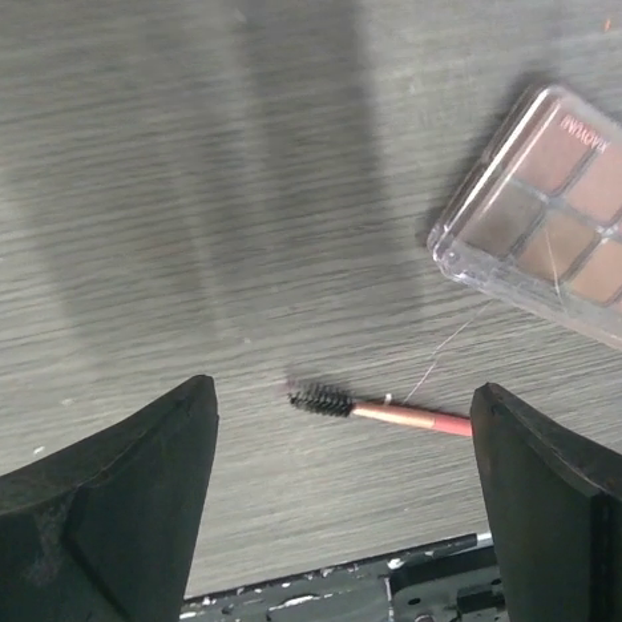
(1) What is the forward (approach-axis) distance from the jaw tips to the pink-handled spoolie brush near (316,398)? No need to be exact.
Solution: 2 centimetres in the pointing direction.
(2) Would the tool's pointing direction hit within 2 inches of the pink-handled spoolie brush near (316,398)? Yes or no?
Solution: yes
